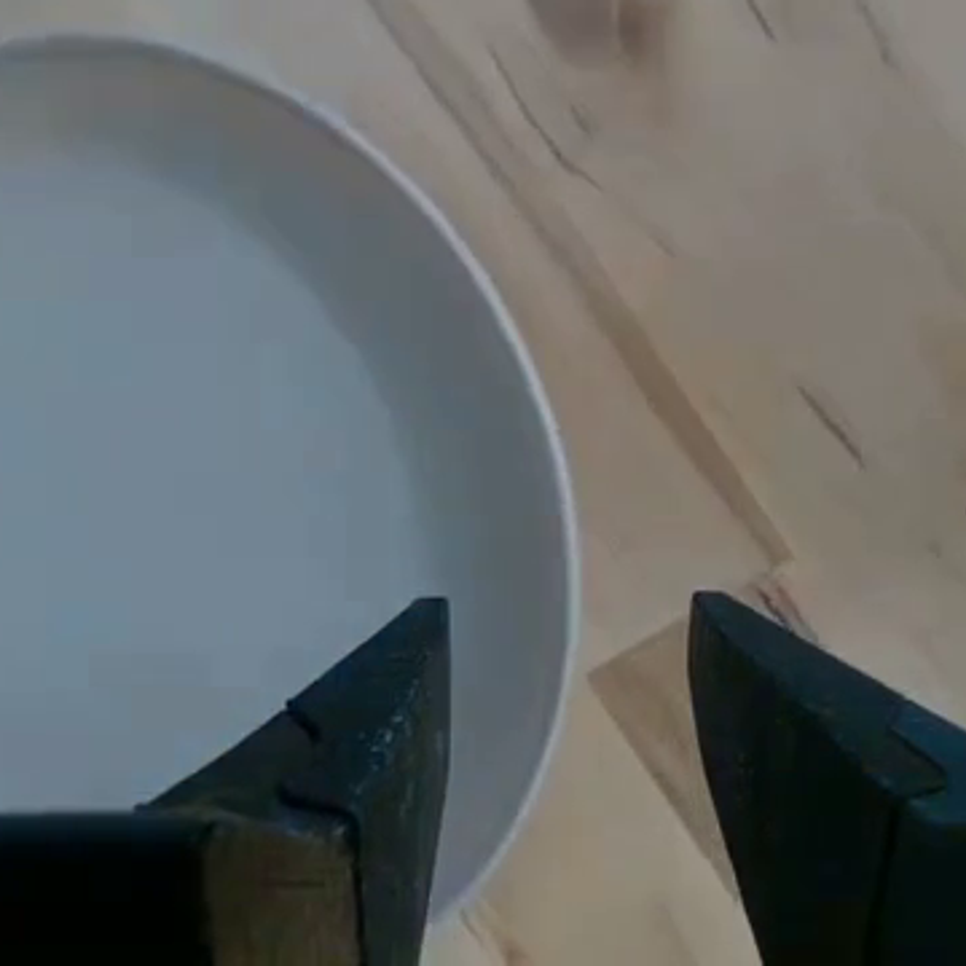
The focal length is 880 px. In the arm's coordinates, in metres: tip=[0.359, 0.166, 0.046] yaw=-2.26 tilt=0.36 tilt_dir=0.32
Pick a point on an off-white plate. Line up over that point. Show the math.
Off-white plate: at (132, 425)
Going straight down, the gripper lands at: (639, 542)
Error right in the image: about -0.103 m
Error up in the image: about 0.018 m
Image right, in the arm's axes = (cos(yaw), sin(yaw)) = (cos(-2.26), sin(-2.26)) = (-0.636, -0.772)
Image up, in the arm's axes = (-sin(yaw), cos(yaw)) = (0.772, -0.636)
Move = error right * image right + error up * image up = -0.103 * (-0.636, -0.772) + 0.018 * (0.772, -0.636) = (0.079, 0.068) m
New position = tip + move = (0.359, 0.166) + (0.079, 0.068) = (0.438, 0.234) m
Length of the move = sqrt(0.079^2 + 0.068^2) = 0.104 m
Lined up before the move (within 0.02 m)? 0.104 >= 0.02, so no
